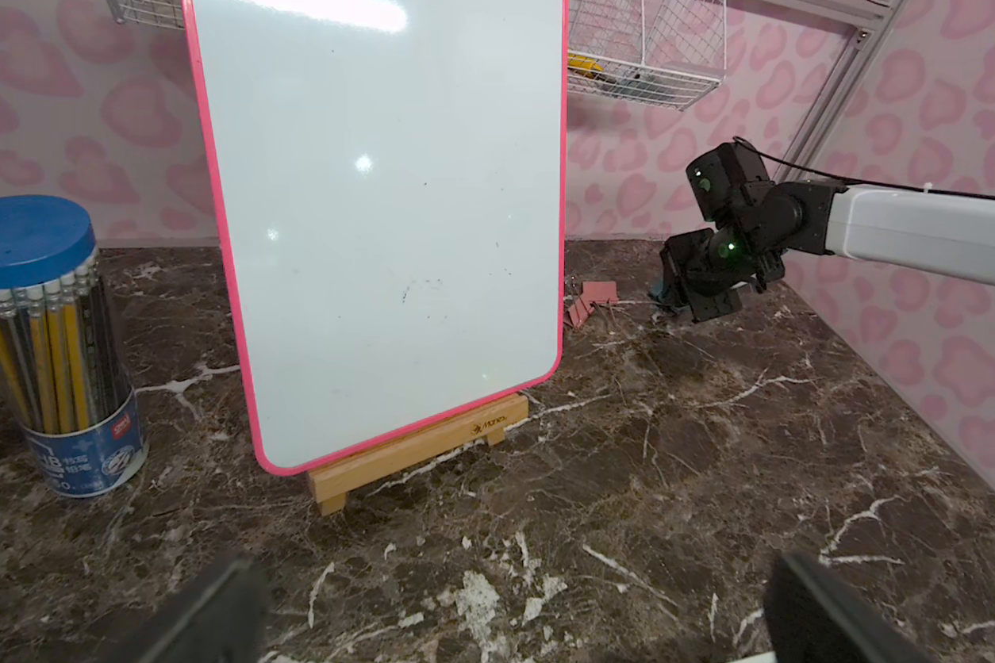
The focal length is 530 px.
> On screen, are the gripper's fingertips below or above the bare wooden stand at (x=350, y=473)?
below
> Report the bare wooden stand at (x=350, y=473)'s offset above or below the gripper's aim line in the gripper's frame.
21.1 centimeters down
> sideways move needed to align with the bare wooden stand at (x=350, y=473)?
12.1 centimeters left
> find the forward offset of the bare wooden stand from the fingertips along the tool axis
approx. 22.6 centimeters
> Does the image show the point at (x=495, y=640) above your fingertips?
no
